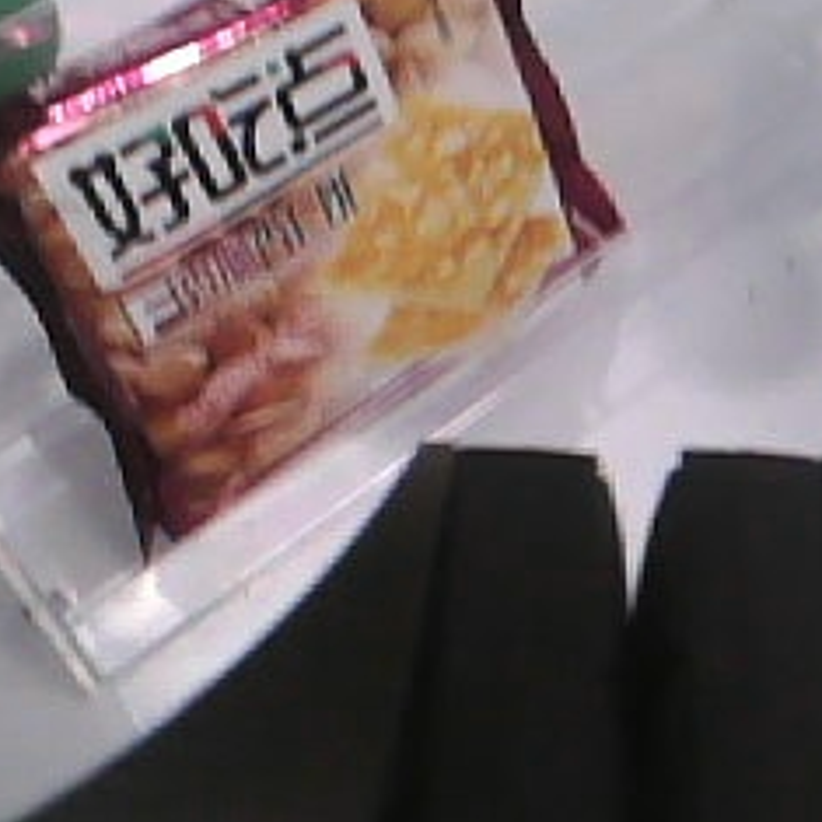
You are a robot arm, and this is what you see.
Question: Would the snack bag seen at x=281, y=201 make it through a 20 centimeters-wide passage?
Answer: Yes.

